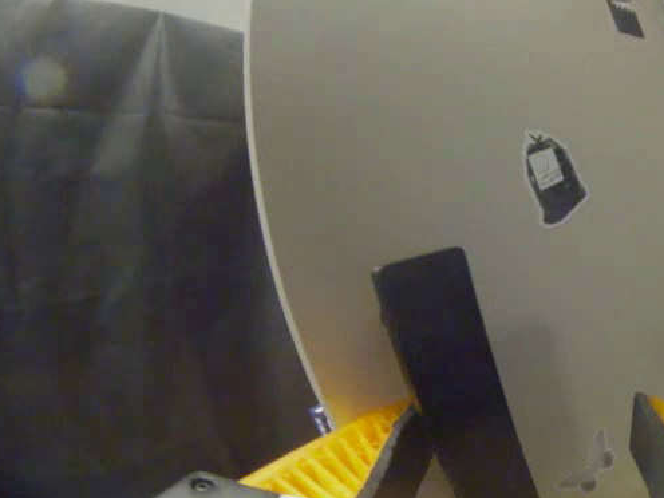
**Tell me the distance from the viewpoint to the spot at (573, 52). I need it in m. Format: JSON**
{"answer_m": 0.191}

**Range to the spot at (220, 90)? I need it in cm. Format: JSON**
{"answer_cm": 91.7}

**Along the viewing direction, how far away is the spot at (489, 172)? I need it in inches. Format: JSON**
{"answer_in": 6.7}

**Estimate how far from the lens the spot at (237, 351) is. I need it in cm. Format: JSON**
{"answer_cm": 89.5}

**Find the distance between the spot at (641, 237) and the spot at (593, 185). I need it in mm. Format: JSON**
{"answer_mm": 53}

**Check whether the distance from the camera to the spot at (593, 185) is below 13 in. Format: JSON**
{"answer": true}

